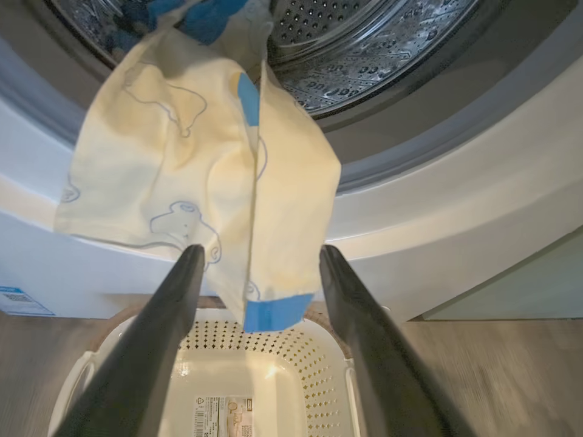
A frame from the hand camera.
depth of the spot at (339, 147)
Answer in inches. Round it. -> Approx. 9 in
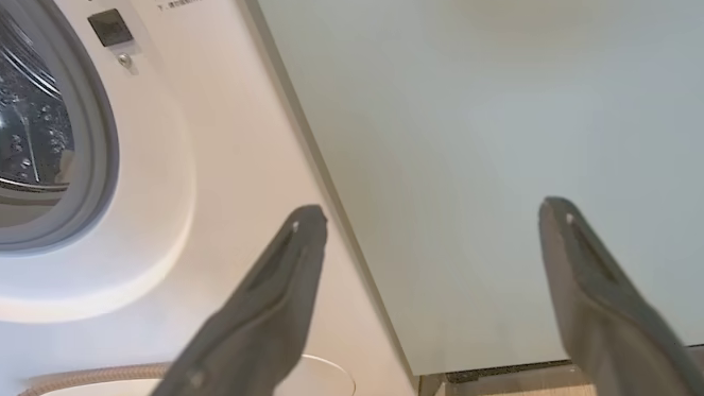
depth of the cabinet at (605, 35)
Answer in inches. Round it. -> Approx. 11 in
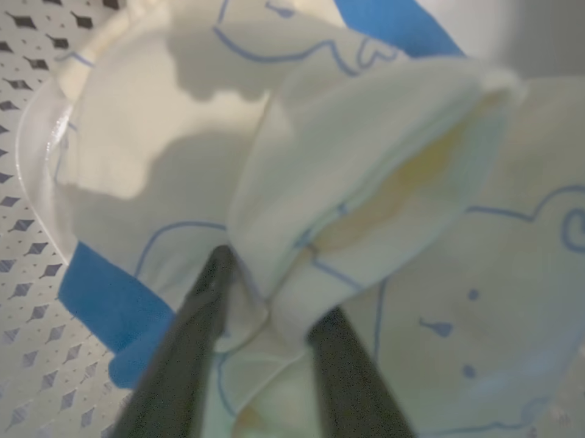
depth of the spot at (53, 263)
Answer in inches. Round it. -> Approx. 7 in
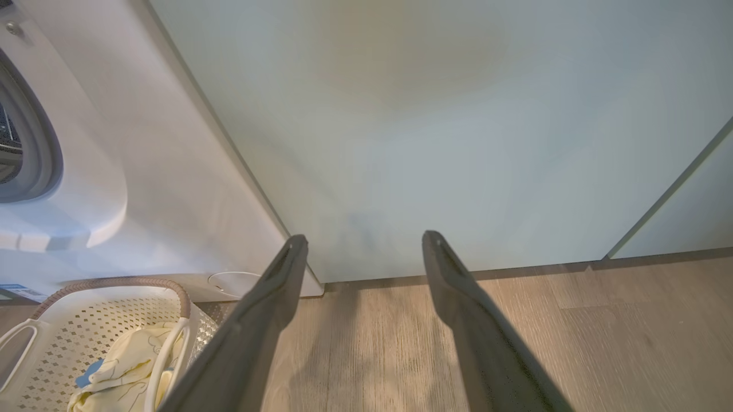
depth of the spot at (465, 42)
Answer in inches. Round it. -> Approx. 7 in
